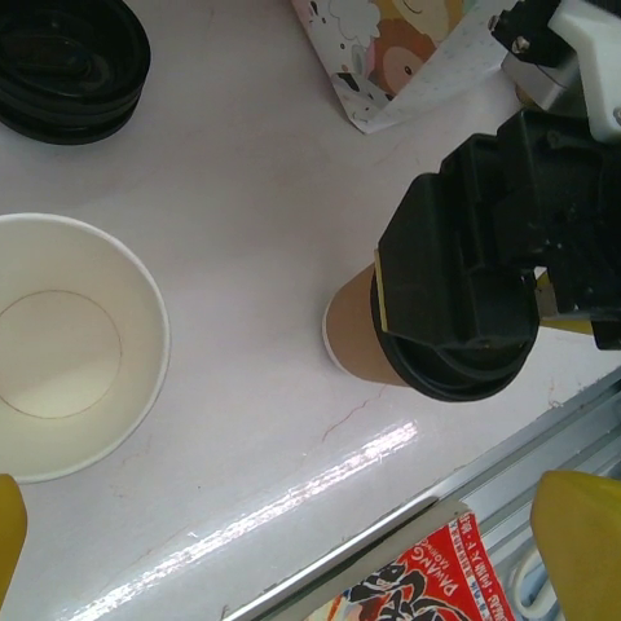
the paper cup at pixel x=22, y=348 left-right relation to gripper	left
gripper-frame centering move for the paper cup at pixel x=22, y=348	left: 12.1 centimetres; down: 5.0 centimetres
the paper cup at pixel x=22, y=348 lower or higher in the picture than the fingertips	higher
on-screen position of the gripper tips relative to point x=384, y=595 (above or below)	above
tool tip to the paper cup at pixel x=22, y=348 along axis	14.1 centimetres
